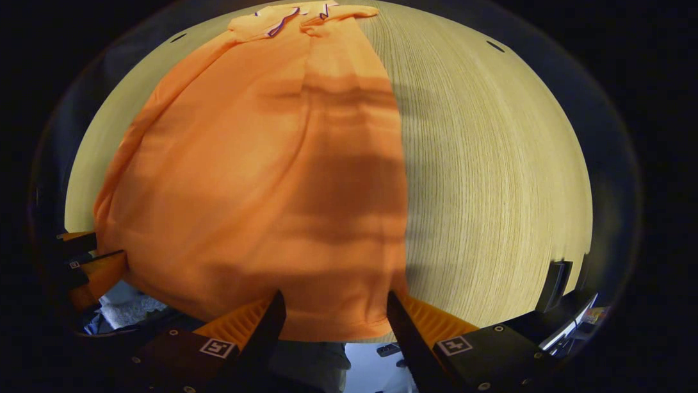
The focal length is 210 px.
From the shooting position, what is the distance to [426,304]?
10.9cm

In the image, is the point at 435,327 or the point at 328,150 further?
the point at 328,150

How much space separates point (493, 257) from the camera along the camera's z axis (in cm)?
14.0

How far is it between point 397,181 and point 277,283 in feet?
0.384

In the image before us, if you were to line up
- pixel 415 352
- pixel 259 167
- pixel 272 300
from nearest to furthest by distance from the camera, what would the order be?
pixel 415 352, pixel 272 300, pixel 259 167

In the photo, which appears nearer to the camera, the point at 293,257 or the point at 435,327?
the point at 435,327

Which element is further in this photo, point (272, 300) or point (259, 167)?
point (259, 167)

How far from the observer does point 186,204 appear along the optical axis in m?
0.124

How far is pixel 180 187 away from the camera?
12.5 cm

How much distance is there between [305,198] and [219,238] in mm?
71

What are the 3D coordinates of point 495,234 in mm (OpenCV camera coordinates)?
(130, 34, 144)

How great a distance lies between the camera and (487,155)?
6.19 inches

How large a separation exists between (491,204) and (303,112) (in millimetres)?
178

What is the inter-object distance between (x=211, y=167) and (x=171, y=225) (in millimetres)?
65

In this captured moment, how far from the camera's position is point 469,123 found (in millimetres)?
162

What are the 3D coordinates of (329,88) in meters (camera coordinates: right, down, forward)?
(-0.014, -0.106, 0.154)

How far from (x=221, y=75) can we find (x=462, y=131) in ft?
0.808

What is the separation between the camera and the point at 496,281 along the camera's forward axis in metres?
0.137

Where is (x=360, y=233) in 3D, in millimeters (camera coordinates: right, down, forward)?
(8, 28, 133)

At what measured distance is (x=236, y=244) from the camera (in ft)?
0.407

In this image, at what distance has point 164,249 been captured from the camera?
0.113m

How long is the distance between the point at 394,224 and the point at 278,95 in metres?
0.150

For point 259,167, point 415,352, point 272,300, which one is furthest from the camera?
point 259,167
